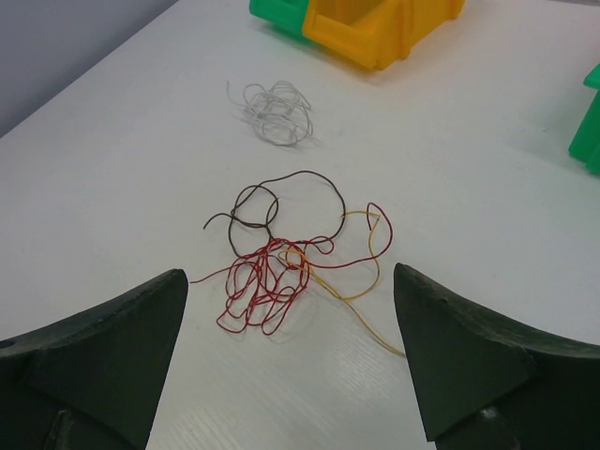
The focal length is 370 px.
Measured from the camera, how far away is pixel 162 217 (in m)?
0.390

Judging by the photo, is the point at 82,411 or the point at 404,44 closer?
the point at 82,411

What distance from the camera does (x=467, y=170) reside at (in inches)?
12.97

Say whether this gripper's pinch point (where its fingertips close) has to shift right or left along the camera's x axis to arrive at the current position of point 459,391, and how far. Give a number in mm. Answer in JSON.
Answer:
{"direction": "right", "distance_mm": 43}

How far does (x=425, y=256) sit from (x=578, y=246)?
0.110 meters

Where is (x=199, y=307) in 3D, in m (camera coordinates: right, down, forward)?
(-0.089, 0.070, 0.322)

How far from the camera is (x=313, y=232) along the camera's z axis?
1.099ft

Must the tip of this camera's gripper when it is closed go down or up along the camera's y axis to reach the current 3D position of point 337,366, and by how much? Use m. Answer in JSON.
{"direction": "down", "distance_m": 0.081}

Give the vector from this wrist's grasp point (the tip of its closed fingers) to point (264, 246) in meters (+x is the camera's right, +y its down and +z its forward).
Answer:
(-0.029, -0.002, 0.190)

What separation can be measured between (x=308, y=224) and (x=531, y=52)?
0.301 metres

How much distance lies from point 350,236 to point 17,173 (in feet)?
1.558

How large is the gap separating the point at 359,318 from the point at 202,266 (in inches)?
6.04

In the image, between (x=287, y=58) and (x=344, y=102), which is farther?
(x=287, y=58)

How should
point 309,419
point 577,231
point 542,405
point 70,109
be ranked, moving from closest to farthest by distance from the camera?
point 542,405 < point 309,419 < point 577,231 < point 70,109

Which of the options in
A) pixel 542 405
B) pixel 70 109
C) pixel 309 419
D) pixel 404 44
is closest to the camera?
pixel 542 405

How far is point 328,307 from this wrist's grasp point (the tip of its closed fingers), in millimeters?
154

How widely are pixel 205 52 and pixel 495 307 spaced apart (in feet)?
1.673

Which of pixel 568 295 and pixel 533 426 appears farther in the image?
pixel 568 295

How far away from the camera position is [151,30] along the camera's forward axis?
63.1 centimetres

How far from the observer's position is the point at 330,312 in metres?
0.291

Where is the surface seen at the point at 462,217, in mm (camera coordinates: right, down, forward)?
(133, -8, 306)

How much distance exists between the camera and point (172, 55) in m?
0.566

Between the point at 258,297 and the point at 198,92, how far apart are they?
319mm

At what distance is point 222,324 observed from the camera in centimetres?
30.8

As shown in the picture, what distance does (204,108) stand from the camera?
0.474m

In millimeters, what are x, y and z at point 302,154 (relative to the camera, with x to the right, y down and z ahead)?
(1, -77, 389)

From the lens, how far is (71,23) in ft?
1.915
